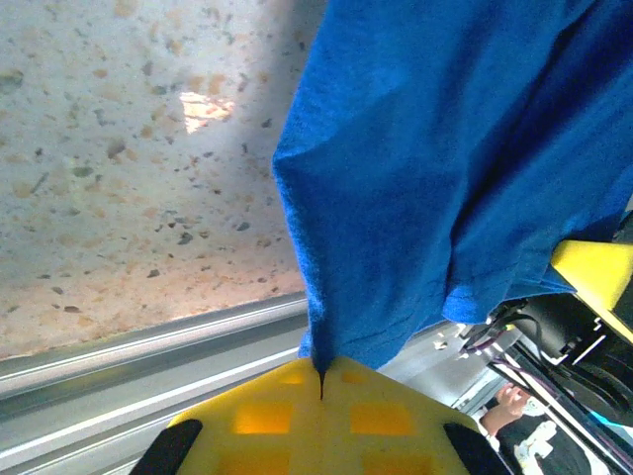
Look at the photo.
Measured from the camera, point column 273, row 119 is 9.1 cm away.
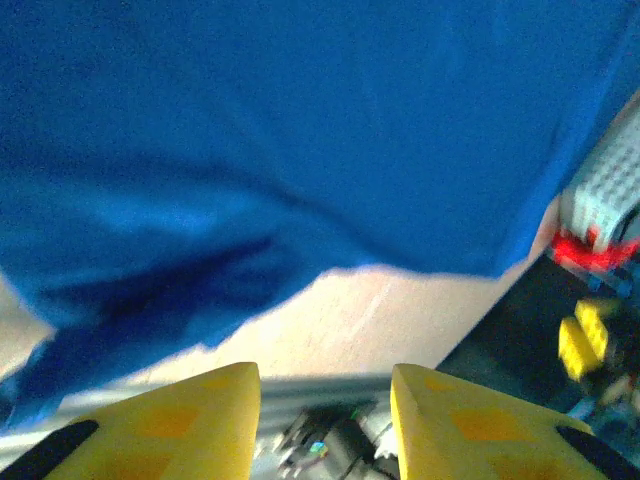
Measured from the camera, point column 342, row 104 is 20.6 cm away.
